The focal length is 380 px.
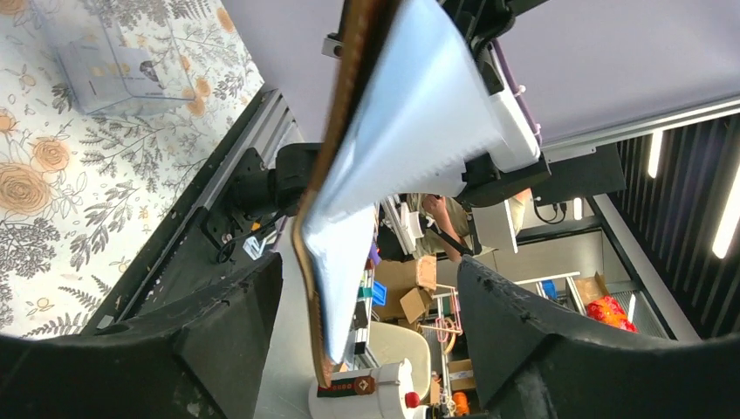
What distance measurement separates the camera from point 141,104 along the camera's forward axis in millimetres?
376

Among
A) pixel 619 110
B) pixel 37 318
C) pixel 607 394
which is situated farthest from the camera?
pixel 619 110

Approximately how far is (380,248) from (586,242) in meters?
3.893

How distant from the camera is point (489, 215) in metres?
1.193

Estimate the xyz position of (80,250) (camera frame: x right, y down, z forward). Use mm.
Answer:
(-255, 33, 325)

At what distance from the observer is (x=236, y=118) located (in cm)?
60.5

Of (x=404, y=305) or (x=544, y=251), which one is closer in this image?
(x=404, y=305)

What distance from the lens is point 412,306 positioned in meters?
3.545

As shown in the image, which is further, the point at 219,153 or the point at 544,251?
the point at 544,251

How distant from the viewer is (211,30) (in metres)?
0.593

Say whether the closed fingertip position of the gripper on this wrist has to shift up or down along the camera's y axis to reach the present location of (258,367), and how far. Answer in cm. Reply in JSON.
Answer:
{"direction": "down", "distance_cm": 2.8}

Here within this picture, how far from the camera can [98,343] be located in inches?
2.03

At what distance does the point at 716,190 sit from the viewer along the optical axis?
2950mm

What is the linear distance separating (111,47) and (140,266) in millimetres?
239

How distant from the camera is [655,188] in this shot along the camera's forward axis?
3778mm

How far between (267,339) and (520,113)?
0.384 meters

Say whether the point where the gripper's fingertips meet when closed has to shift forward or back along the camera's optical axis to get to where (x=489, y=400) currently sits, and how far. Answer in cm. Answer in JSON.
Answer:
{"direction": "back", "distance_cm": 4.9}

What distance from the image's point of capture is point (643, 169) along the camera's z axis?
396.9 centimetres

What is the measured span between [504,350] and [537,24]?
0.718m

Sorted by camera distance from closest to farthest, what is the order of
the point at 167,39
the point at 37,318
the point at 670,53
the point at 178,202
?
1. the point at 37,318
2. the point at 178,202
3. the point at 167,39
4. the point at 670,53

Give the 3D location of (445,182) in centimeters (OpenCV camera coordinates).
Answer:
(10.2, -4.2, 52.0)

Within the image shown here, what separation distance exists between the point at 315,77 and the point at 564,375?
774mm

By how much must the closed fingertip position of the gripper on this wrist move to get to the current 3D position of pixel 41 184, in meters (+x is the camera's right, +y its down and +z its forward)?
(-0.271, -0.043, 0.157)

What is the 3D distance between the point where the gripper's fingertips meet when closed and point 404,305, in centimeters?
350.3

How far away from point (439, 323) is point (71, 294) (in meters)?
4.401

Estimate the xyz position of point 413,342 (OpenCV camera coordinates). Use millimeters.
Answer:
(190, 591, 1717)
